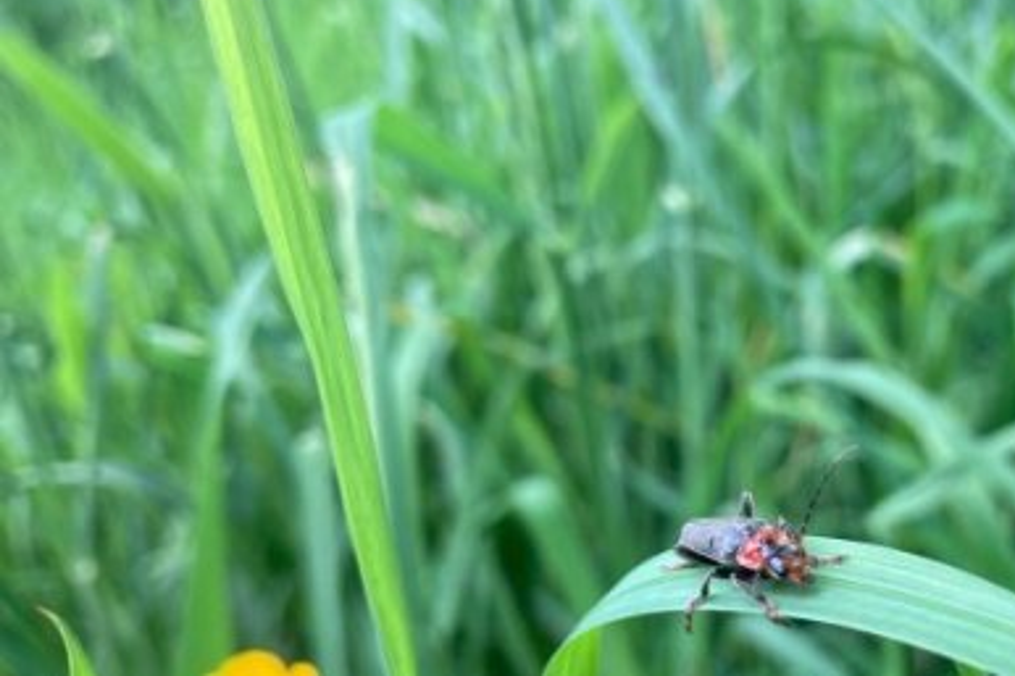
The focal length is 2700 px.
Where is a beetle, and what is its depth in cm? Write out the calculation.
Location: (750, 551)
Edge pixels: (666, 569), (853, 448)
Size in pixels = √((853 - 666)² + (569 - 448)²) = 223 px
Physical size ≈ 1.8 cm
Depth = focal length × physical size / size in pixels = 2700 × 1.8 / 223 = 21.8 cm
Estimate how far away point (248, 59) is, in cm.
17.9
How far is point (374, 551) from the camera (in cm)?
19.8
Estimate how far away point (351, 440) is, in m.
0.19
